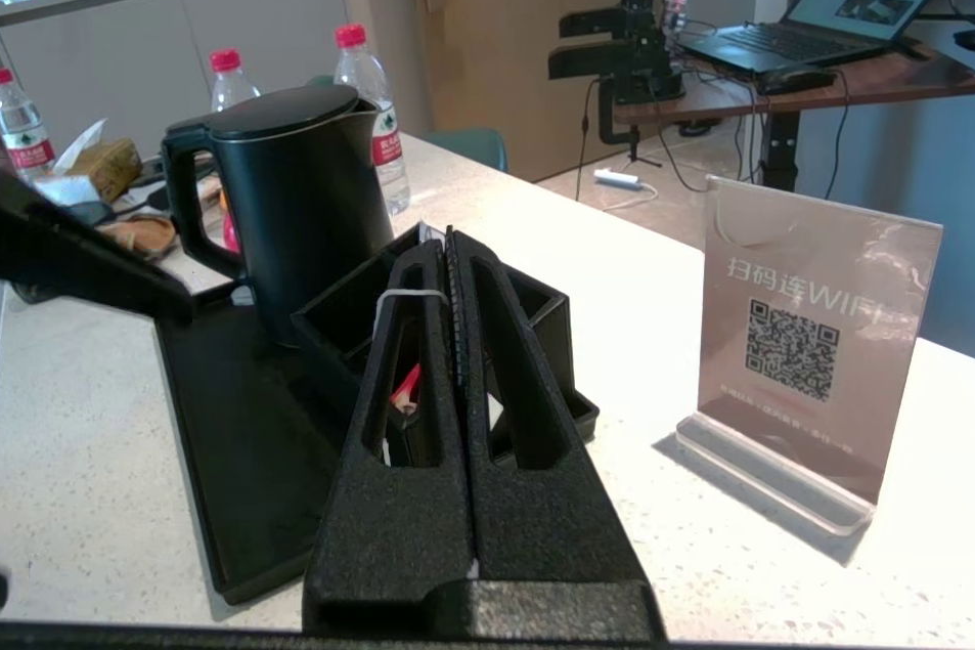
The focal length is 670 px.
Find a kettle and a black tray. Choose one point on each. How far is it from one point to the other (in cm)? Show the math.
Kettle: pixel (286, 141), depth ≈ 46.4 cm
Black tray: pixel (259, 441), depth ≈ 45.5 cm
Gap across the image ≈ 20.8 cm
Depth gap = 46.4 - 45.5 = 0.9 cm
Total distance = √(gap across the image² + depth gap²) = √(20.8² + 0.9²) = 20.8 cm
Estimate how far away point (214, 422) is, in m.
0.485
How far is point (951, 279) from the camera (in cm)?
128.8
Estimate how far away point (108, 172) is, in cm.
98.1
